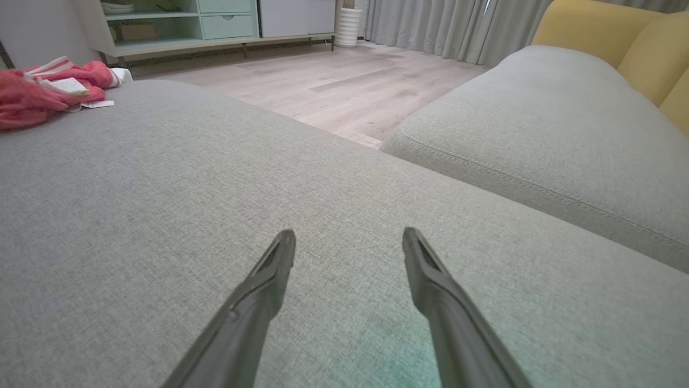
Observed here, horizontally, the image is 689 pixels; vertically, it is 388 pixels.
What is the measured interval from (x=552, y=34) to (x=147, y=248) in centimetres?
275.8

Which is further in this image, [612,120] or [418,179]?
[612,120]

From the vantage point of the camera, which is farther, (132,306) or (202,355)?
(132,306)

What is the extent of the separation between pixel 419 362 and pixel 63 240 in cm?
20.5

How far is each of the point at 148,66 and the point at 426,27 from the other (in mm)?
2905

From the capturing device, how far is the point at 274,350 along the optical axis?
0.111 m

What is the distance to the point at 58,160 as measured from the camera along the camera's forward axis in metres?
0.211

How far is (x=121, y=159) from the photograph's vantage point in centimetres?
21.6

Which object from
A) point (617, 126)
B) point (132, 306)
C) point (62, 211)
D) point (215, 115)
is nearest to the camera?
point (132, 306)

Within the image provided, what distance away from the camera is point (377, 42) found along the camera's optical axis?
3460 millimetres

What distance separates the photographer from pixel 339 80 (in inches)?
74.58

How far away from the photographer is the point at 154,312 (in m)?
0.120

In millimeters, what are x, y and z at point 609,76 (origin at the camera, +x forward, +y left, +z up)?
(1018, -1076, 566)

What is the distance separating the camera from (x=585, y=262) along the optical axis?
0.583ft

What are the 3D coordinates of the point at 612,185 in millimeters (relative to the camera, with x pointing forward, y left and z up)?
(329, -346, 38)

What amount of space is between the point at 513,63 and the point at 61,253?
4.178ft

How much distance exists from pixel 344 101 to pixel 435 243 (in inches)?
61.78

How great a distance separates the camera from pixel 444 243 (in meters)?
0.171

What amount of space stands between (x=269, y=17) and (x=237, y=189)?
2.422 meters

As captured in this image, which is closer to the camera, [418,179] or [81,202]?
[81,202]

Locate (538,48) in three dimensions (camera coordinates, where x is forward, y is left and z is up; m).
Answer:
(1.538, -1.165, 1.004)

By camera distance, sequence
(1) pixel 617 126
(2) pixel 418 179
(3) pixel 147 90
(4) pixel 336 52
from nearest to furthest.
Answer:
(2) pixel 418 179
(3) pixel 147 90
(1) pixel 617 126
(4) pixel 336 52

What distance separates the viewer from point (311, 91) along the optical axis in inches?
65.73
